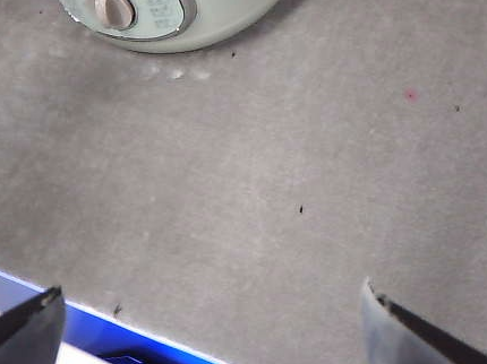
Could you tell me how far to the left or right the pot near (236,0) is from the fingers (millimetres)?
right: 12 millimetres
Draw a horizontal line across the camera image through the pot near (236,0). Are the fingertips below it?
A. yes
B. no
A. yes
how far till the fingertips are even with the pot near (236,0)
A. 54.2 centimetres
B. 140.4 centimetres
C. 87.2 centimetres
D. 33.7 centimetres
D. 33.7 centimetres
